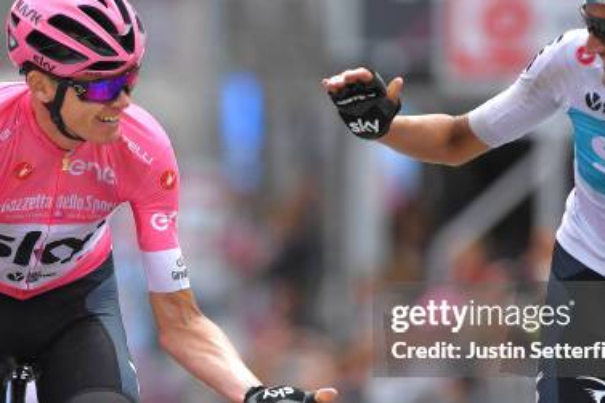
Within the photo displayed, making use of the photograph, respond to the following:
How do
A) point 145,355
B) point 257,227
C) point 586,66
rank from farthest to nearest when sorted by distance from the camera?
point 257,227, point 145,355, point 586,66

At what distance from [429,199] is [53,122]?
23.2 metres

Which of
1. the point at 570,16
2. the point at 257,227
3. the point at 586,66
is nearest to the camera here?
the point at 586,66

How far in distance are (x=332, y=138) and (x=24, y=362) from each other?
22774 mm

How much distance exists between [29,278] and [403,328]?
1.46m

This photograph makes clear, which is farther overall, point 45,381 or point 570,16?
point 570,16

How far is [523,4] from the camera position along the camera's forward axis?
30.8 m

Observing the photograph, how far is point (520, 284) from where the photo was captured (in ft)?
53.9

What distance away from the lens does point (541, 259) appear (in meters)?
25.2

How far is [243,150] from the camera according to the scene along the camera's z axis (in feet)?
187

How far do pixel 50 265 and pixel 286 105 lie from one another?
115ft

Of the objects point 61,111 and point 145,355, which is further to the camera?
point 145,355

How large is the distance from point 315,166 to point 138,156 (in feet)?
102

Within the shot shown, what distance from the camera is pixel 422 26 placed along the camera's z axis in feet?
110

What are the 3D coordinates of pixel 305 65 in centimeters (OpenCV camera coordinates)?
(3, -132, 4491)

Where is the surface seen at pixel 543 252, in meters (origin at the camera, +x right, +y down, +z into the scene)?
(1.32, 0.28, 25.50)

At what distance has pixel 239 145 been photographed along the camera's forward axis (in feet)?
187

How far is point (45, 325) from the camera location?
16464 mm

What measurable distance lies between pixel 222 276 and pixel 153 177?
90.0 ft

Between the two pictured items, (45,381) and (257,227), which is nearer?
(45,381)

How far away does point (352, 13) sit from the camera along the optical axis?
3360 cm

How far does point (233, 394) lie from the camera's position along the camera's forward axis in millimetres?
15684

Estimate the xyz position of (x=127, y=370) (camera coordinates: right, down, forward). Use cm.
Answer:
(-61, 59, 1626)
